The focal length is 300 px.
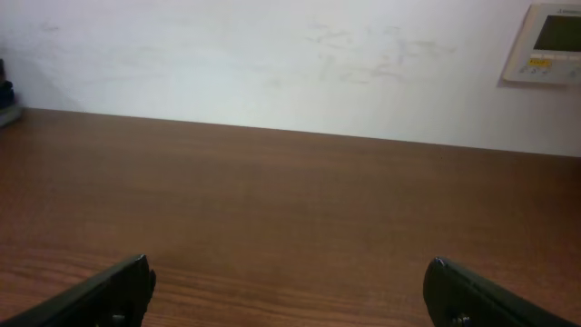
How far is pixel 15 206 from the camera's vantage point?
37.4cm

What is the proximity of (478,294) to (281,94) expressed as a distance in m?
0.555

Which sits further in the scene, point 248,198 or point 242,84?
point 242,84

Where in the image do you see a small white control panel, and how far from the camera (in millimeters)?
[551, 43], 499 millimeters

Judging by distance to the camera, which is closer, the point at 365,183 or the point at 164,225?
the point at 164,225

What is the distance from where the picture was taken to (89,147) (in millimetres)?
518

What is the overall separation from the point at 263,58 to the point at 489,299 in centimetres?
55.7

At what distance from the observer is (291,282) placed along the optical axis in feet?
0.976

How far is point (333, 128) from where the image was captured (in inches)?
24.39

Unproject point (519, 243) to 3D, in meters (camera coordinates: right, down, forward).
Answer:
(0.289, 0.101, 0.364)

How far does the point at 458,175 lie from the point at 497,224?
12.6 cm

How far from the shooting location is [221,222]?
369 millimetres

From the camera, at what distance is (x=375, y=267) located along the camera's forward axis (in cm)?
32.0

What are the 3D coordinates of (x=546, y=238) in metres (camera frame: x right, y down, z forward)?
(0.333, 0.097, 0.375)

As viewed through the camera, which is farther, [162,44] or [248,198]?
[162,44]

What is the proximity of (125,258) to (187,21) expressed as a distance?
0.433 m

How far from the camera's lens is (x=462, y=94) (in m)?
0.561

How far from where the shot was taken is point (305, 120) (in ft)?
2.023
